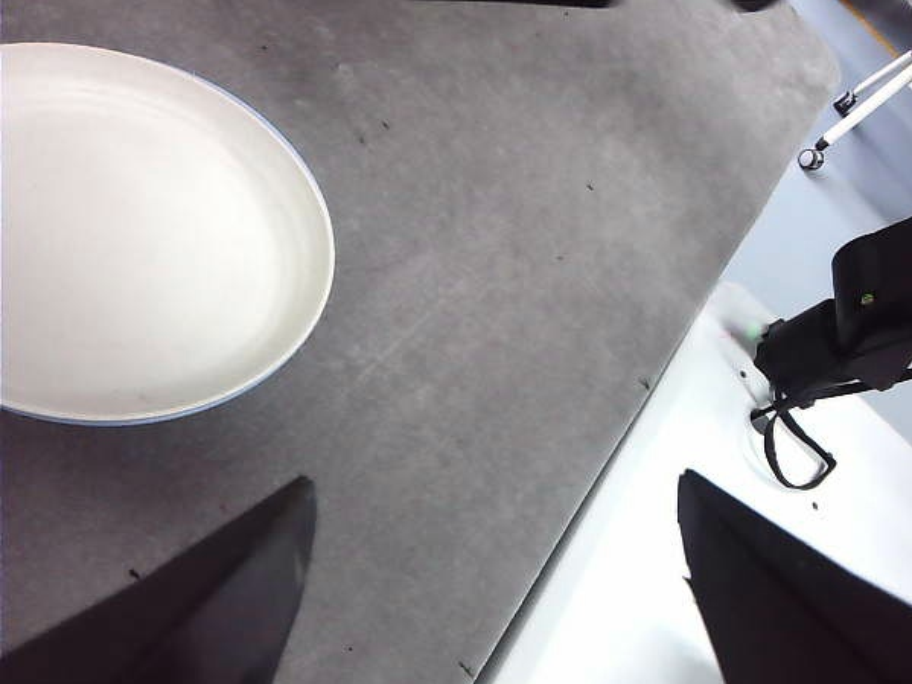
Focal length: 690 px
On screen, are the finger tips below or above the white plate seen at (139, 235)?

below

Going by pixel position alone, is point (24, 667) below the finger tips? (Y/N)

Y

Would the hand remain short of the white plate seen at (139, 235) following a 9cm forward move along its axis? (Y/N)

Y

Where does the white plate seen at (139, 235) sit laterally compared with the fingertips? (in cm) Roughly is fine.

left by 17

